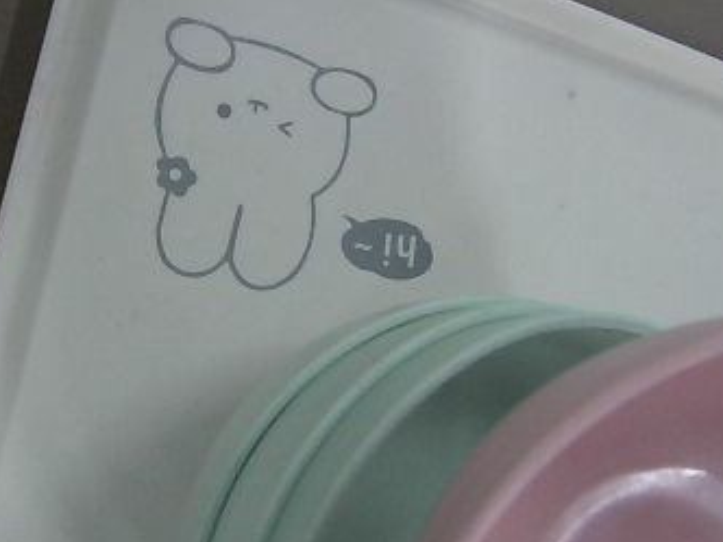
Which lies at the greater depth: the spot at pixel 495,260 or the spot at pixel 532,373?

the spot at pixel 495,260

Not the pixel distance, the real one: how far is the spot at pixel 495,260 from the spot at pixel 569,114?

about 49 millimetres

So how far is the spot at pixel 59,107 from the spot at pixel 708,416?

about 158 millimetres

